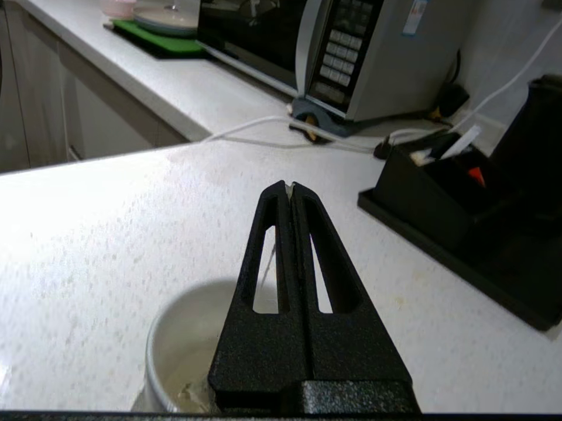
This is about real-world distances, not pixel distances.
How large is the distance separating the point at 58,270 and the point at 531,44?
881 mm

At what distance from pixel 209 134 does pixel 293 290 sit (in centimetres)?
53.4

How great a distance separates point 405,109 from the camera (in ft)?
2.644

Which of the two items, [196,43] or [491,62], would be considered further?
[196,43]

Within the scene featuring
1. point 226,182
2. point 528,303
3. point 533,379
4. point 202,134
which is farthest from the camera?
point 202,134

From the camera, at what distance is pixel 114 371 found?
24.9 cm

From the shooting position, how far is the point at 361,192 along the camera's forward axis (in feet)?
1.607

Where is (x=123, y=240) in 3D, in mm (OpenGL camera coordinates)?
(-148, -28, -351)

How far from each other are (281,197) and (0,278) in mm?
284

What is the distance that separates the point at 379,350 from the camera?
7.3 cm

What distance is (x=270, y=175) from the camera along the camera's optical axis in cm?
51.3

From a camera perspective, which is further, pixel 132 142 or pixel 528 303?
pixel 132 142

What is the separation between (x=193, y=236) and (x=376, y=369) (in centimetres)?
32.7

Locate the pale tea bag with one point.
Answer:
(198, 396)

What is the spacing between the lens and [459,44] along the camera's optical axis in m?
0.818

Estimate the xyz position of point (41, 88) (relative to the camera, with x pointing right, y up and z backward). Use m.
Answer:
(-0.835, 0.427, -1.283)

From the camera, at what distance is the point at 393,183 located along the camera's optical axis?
0.456 meters

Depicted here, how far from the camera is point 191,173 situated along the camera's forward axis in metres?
0.475
